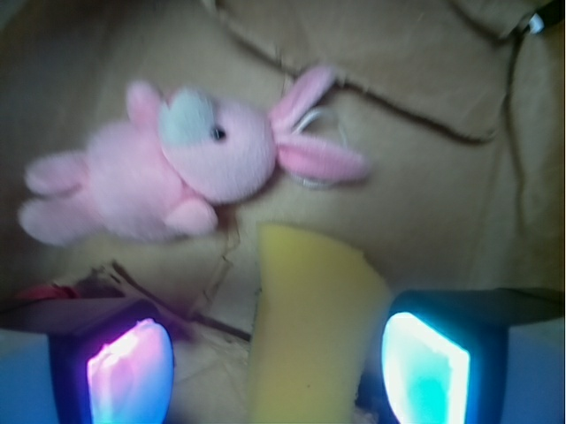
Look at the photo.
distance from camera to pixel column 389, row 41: 116 mm
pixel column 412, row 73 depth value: 111 mm
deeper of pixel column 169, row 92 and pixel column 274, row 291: pixel column 169, row 92
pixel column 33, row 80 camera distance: 102 mm
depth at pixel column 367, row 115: 114 mm
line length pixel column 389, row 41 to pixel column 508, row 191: 78 mm
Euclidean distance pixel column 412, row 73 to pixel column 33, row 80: 147 mm
